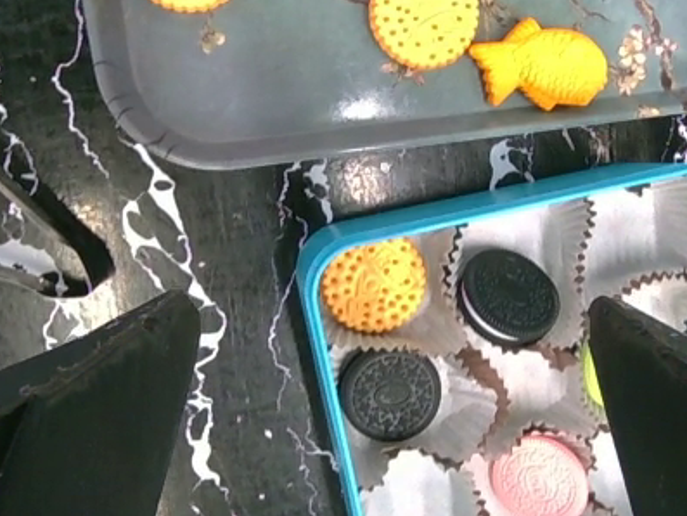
Is the strip of image to the left of the pink cookie at (539, 478) narrower than the strip to its right?
Answer: no
If a divider is placed between the pink cookie at (539, 478) and the orange cookie at (424, 2), on which side of it in the image does the orange cookie at (424, 2) end up, left or right?
Answer: left
